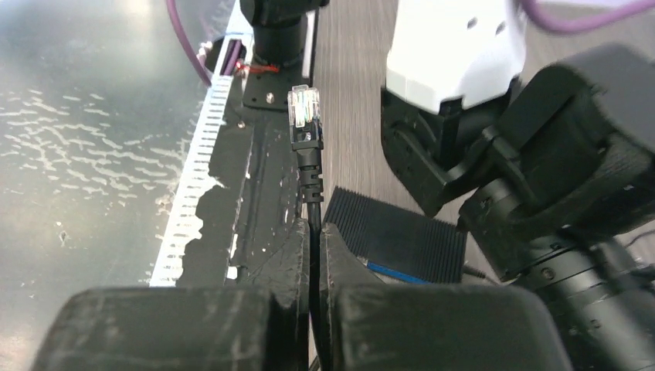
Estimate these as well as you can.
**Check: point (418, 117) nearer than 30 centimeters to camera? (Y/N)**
Y.

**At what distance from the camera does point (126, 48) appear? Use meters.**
Roughly 0.454 meters from the viewpoint.

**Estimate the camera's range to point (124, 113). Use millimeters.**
Around 398 millimeters.

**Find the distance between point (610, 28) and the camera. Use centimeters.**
57.3 centimeters, roughly.

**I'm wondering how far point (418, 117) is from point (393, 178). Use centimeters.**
I'd say 19.7 centimeters.

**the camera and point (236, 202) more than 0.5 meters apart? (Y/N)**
N.

